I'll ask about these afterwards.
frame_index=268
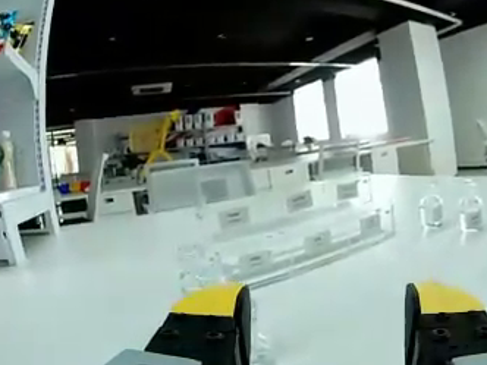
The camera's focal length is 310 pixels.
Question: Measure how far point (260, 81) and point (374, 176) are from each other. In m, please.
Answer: 5.09

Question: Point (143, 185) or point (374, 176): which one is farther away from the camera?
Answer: point (143, 185)

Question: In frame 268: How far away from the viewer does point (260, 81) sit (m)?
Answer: 5.97

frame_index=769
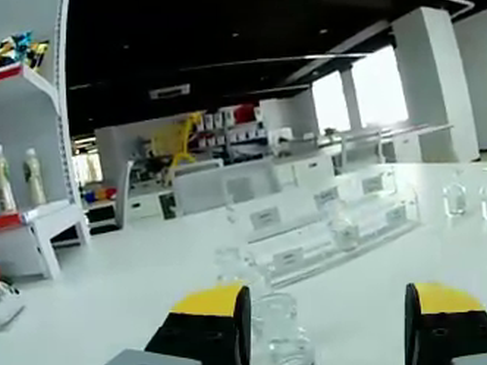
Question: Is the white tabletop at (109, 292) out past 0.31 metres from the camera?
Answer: Yes

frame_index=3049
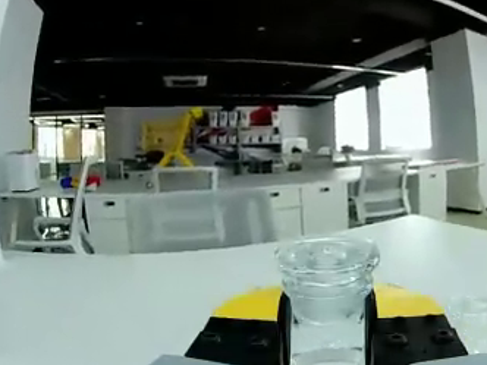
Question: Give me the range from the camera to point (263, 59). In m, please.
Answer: 4.69

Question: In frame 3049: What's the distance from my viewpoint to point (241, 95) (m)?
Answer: 5.51

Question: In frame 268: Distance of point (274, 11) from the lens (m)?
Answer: 3.62

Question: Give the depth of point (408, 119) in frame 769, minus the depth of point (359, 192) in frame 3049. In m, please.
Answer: 1.99

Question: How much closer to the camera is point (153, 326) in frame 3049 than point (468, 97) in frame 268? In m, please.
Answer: 3.64

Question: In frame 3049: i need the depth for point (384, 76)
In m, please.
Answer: 4.79

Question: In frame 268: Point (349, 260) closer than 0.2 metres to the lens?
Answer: No

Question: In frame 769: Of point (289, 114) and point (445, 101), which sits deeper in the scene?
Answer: point (289, 114)

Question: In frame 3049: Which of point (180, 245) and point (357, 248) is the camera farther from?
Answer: point (180, 245)

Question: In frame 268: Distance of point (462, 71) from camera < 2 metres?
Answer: No

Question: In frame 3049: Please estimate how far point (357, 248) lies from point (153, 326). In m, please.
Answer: 0.45

